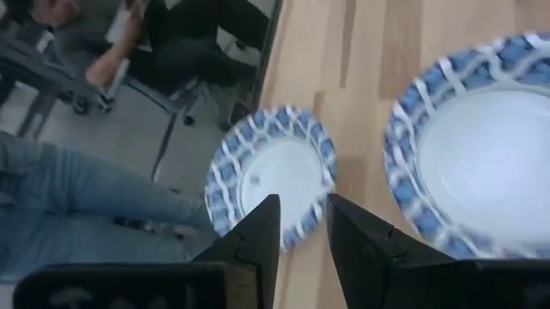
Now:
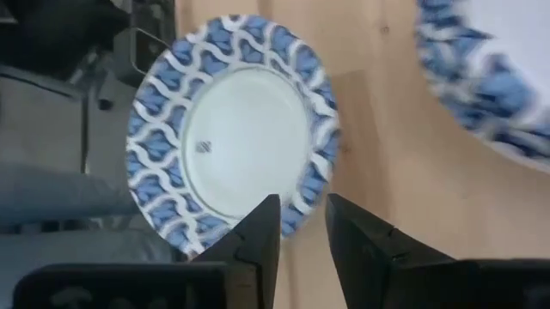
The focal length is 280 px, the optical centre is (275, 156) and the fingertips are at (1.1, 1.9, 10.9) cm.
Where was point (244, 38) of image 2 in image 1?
[297, 123]
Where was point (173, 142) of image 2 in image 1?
[237, 172]
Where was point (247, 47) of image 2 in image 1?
[298, 128]
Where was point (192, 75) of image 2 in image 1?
[260, 134]
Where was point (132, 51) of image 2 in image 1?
[231, 110]
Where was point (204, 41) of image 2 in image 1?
[273, 117]
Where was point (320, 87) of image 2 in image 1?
[329, 165]
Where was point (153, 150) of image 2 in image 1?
[224, 174]
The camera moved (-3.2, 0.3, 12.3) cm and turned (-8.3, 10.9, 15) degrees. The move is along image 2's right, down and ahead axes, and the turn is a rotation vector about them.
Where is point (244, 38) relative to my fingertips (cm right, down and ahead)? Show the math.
Same point in image 1: (297, 123)
Lens distortion: small
Without the rotation = (297, 123) rotated by (8.3, -10.9, -15) degrees = (229, 83)
Disparity in y = 83 − 38 = 45 px
Pixels from centre = 83 − 156 = -73 px
Depth = (focal length × move down − pixels from centre × move ahead) ÷ disparity = (280 × 0.3 − (-73) × 12.3) ÷ 45 = (84 − (-897.9)) ÷ 45 = 981.9 ÷ 45 = 21.8 cm
Right of the camera = (x − centre x) × depth ÷ focal length = (244 − 275) × 21.8 ÷ 280 = -2.4 cm
Down from the camera = (y − centre y) × depth ÷ focal length = (38 − 156) × 21.8 ÷ 280 = -9.2 cm
Offset = (right, down, depth) − fingertips = (-2.4, -9.2, 21.8) − (1.1, 1.9, 10.9) = (-3.5, -11.1, 10.9) cm
Would the fingertips close on that exact spot? no
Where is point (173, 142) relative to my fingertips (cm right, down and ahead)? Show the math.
Same point in image 1: (237, 172)
Lens distortion: small
Without the rotation = (237, 172) rotated by (8.3, -10.9, -15) degrees = (182, 148)
Disparity in x = 182 − 173 = 9 px, too small to triangulate
Depth ≈ 25.5 cm
Right of the camera = (x − centre x) × depth ÷ focal length = (173 − 275) × 25.5 ÷ 280 = -9.3 cm
Down from the camera = (y − centre y) × depth ÷ focal length = (142 − 156) × 25.5 ÷ 280 = -1.3 cm
Offset = (right, down, depth) − fingertips = (-9.3, -1.3, 25.5) − (1.1, 1.9, 10.9) = (-10.4, -3.2, 14.6) cm
Would the fingertips close on that exact spot? no
